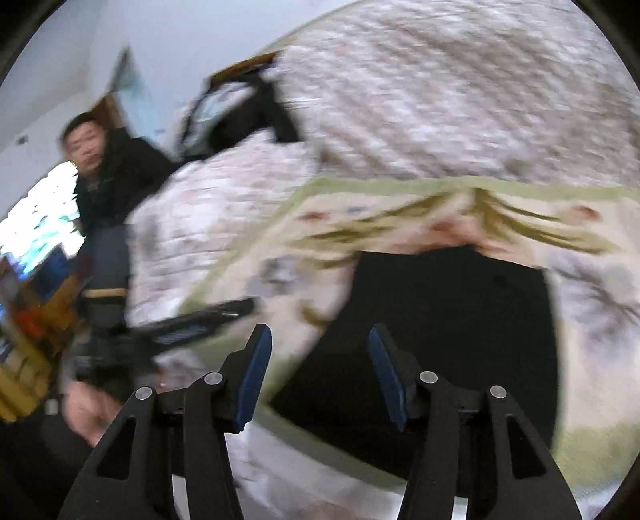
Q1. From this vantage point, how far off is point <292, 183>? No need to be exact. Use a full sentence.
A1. The distance between the lens and point <292, 183> is 56 centimetres.

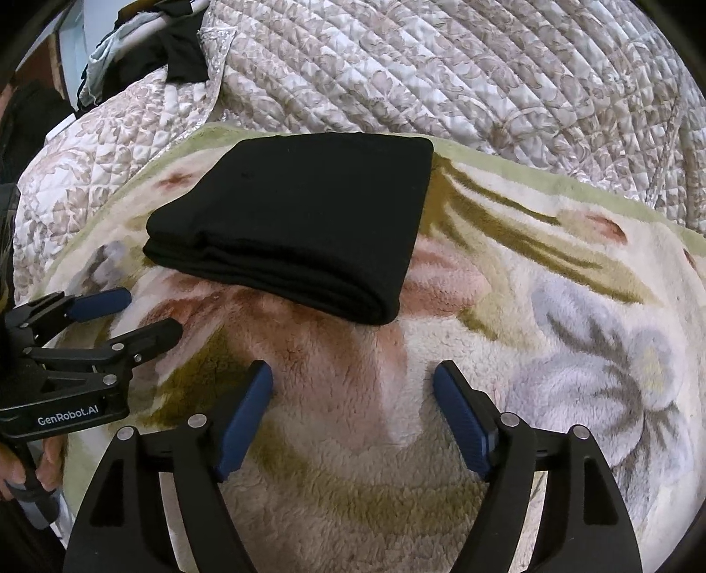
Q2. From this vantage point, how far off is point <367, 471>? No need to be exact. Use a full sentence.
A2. The distance between the lens and point <367, 471> is 9 centimetres.

